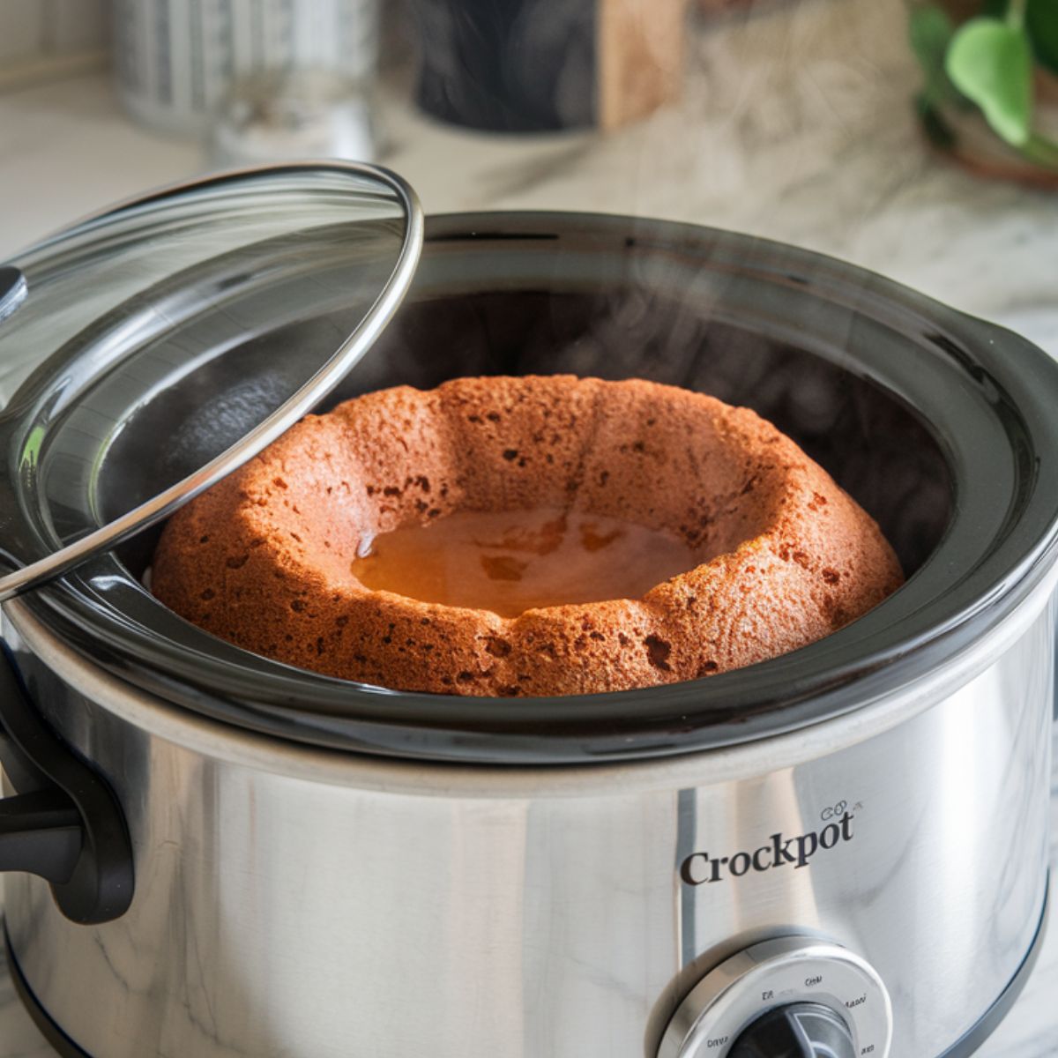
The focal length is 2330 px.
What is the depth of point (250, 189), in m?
0.696
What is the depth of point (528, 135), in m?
1.209
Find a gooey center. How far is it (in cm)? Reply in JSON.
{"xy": [520, 559], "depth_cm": 68.6}
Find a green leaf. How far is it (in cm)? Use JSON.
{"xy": [994, 74], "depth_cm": 112.2}
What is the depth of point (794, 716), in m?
0.540
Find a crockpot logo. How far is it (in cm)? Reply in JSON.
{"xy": [766, 853], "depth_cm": 55.9}
